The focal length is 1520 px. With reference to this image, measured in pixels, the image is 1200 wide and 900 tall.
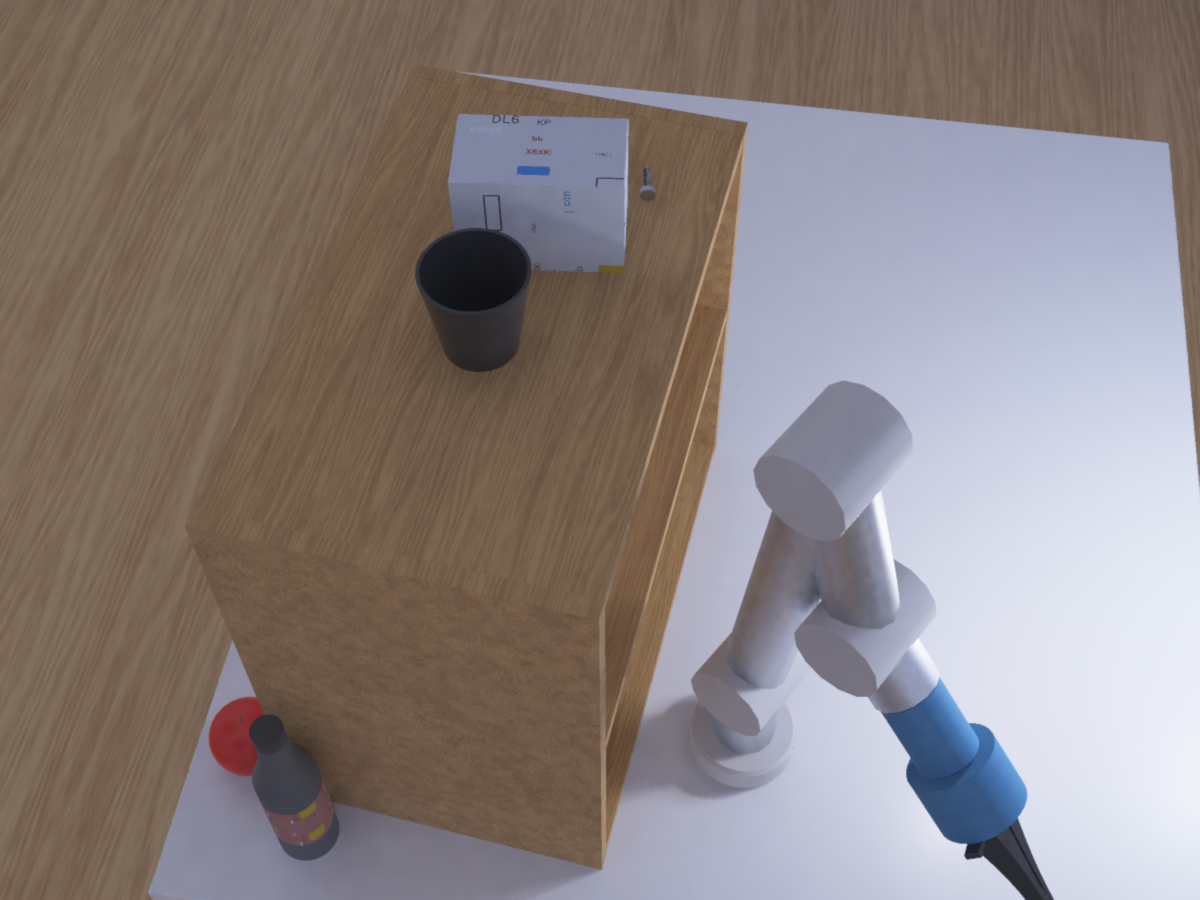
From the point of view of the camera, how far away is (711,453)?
1.748 metres

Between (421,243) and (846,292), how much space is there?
0.773 metres

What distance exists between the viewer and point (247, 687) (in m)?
1.596

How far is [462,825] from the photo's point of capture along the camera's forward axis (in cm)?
148.1

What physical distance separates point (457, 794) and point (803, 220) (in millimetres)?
928

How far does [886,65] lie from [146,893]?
7.566 feet

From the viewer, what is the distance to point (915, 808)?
4.969 feet

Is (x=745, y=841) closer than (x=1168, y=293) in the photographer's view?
Yes

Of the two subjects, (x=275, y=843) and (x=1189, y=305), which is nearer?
(x=275, y=843)

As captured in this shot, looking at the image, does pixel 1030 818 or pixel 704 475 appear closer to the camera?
pixel 1030 818

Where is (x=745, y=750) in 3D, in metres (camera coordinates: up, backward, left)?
(-0.297, -1.504, -0.144)

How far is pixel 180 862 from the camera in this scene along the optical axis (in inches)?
58.52

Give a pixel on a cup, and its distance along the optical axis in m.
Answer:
[475,285], 1.220 m

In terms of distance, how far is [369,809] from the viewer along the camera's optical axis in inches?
59.54

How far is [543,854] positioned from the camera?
1487 mm

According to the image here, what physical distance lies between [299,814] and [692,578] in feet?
1.653

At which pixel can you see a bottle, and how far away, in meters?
(292,792), 1.369 meters

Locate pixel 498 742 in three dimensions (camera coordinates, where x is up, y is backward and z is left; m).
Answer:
(-0.249, -1.297, 0.086)

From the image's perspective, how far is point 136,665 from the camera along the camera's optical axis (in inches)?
100.20
